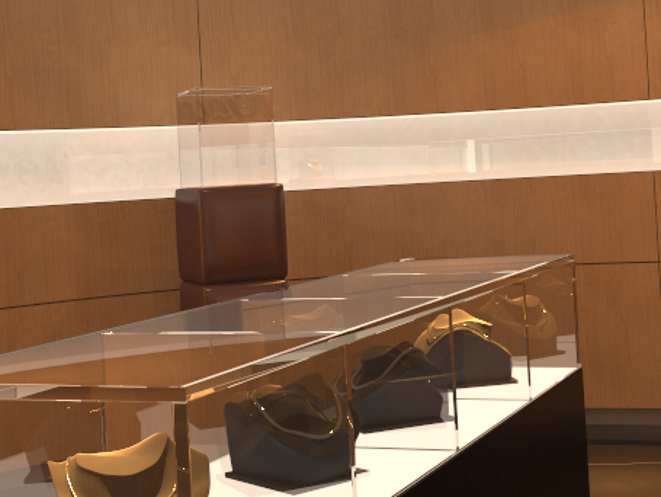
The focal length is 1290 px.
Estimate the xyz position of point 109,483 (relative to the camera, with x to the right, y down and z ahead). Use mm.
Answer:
(-342, 363, 2057)

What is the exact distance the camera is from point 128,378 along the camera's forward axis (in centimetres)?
211

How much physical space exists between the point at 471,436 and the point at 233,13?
4594 millimetres

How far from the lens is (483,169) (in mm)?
7499

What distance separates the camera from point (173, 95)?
23.8 ft

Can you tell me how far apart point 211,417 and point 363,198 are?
5.51 metres

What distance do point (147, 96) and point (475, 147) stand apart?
191 centimetres

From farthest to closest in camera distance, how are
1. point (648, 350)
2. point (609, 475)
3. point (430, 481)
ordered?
point (648, 350) > point (609, 475) > point (430, 481)

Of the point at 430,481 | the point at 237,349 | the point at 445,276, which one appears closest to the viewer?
the point at 237,349

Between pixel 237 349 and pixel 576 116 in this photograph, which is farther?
pixel 576 116

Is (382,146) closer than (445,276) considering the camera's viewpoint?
No

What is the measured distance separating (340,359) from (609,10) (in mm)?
5218

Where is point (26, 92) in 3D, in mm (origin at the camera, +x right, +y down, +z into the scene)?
(-1600, -826, 6829)

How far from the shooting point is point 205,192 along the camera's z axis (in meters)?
6.46

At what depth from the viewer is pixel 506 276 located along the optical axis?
3.55 m

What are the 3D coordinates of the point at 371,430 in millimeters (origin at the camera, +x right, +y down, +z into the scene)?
(83, 367, 2643)

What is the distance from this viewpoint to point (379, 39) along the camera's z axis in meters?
7.48

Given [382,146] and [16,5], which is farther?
[382,146]

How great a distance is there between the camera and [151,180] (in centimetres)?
722

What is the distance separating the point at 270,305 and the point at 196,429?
1.13 m

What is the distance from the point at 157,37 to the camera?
7198 mm

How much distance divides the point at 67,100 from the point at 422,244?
2179 mm

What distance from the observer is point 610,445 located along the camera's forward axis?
693 cm
